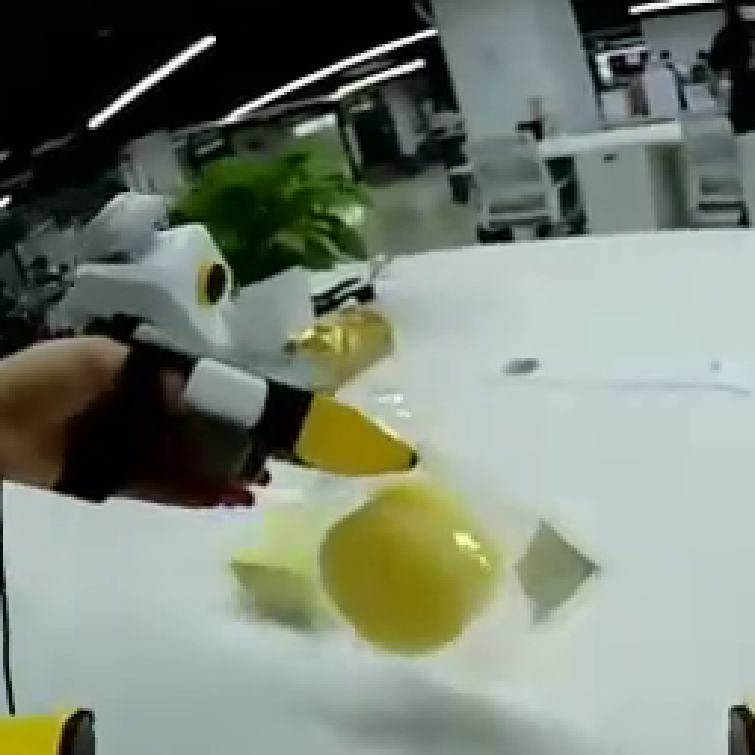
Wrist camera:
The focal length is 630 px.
Question: If the rounded yellow silicone block at (410, 564) were picked up and set down at the potted plant at (276, 214), which way would it have moved across the image: left or right?
Answer: left

Question: Is the rounded yellow silicone block at (410, 564) a place that the potted plant at (276, 214) reaches by moving closer to the camera or farther from the camera?
Answer: closer

Question: Is the rounded yellow silicone block at (410, 564) narrow enough for the fingers, given they open to 3 centimetres?
Answer: Nope

Question: Which vertical direction in the frame gets the potted plant at (276, 214) over to the rounded yellow silicone block at (410, 564)?
Answer: down

